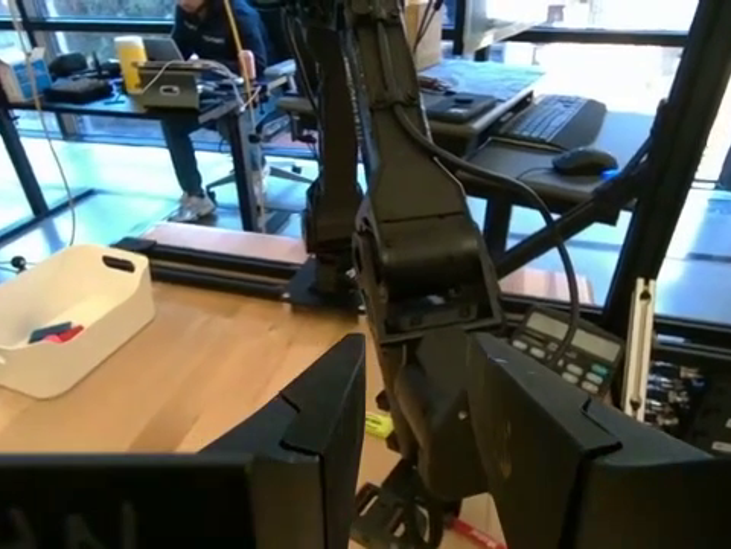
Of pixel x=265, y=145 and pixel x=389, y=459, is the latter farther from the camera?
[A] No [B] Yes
[A]
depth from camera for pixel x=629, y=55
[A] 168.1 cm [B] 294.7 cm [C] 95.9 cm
[B]
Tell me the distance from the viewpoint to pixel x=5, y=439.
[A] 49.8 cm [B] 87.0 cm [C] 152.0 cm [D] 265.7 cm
[A]
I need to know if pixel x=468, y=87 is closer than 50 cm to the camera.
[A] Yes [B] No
[B]
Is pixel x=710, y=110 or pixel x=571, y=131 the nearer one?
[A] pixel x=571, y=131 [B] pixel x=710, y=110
[B]
